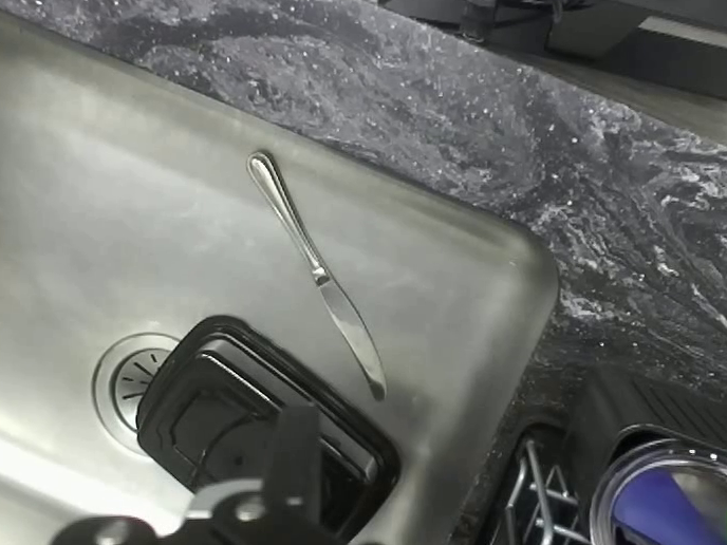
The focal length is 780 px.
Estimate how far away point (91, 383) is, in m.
0.692
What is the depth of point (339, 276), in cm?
64.1
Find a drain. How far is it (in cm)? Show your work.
Location: (135, 356)
Endpoints: (94, 371), (145, 390)
Apparent size = √((145 - 94)² + (390 - 371)²) = 54 px
Actual size ≈ 4.8 cm
Depth = focal length × actual size / apparent size = 780 × 4.8 / 54 = 69.3 cm
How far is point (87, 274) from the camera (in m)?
0.666
